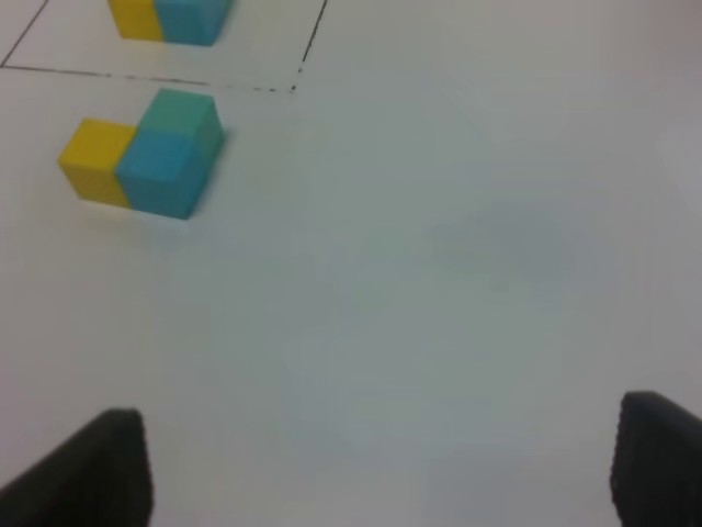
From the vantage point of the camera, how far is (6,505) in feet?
0.282

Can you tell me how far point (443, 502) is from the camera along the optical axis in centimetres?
32.5

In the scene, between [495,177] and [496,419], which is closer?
[496,419]

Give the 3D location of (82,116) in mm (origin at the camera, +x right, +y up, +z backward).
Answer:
(-195, 106, -487)

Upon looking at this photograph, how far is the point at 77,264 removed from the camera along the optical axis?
1.347ft

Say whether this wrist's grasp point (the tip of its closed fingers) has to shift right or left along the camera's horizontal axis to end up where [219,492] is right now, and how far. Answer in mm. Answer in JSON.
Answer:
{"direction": "left", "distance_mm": 68}

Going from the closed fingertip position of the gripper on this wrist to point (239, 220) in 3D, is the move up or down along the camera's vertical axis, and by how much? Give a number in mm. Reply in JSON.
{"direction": "up", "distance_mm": 58}

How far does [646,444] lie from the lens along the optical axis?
10.7 cm

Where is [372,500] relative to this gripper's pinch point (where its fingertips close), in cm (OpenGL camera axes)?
(0.7, -8.4, -20.6)

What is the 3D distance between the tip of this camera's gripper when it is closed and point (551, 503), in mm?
239

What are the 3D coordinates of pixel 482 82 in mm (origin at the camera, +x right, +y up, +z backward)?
(95, 135, -498)

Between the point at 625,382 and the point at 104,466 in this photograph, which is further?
the point at 625,382

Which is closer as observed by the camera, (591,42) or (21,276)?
(21,276)

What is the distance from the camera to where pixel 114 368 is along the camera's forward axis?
36.9 cm

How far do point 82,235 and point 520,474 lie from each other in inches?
11.61

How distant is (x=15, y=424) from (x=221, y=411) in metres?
0.106

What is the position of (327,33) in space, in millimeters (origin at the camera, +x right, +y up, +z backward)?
(-21, 185, -537)

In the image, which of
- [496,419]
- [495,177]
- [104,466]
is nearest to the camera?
[104,466]

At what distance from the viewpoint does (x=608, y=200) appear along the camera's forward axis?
431 mm

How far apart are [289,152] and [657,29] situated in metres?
0.310

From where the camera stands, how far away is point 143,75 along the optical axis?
512 mm

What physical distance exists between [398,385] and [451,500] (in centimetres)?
6.4

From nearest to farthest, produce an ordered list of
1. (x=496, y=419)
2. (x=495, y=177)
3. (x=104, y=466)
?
(x=104, y=466) < (x=496, y=419) < (x=495, y=177)

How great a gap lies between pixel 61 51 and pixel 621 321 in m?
0.454

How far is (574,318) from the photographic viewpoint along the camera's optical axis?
381mm

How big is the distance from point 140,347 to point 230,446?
8.0 cm

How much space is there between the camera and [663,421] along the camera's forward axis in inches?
4.06
